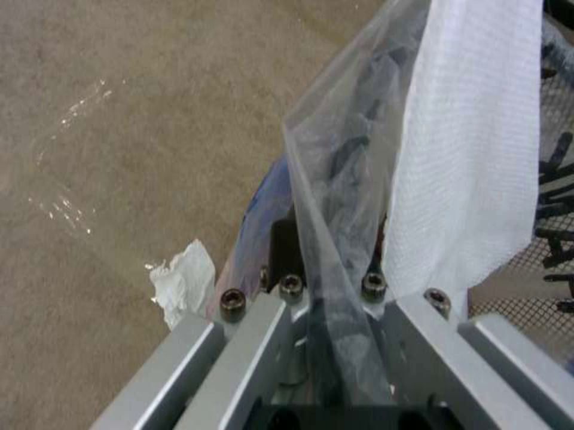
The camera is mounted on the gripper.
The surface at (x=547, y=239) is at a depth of 17.3 cm.
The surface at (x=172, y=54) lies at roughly 61.1 cm from the camera.
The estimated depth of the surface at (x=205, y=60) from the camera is 62.5 cm.
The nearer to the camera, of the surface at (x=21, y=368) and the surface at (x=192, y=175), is the surface at (x=21, y=368).
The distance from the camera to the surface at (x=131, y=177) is 48.7 cm.
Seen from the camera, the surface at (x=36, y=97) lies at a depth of 50.6 cm.
